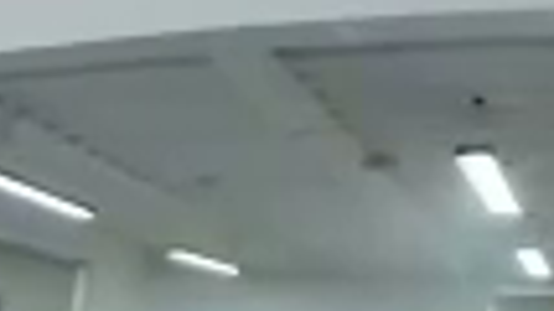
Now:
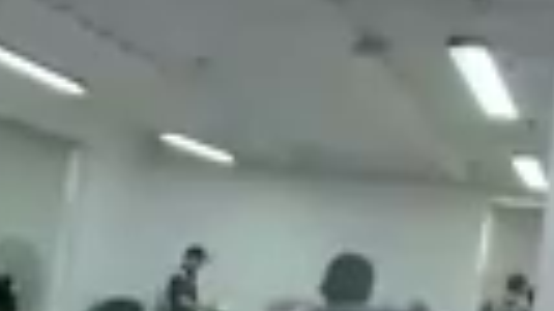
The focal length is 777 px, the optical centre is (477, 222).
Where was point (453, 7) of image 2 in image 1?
[456, 118]
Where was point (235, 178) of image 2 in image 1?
[240, 288]
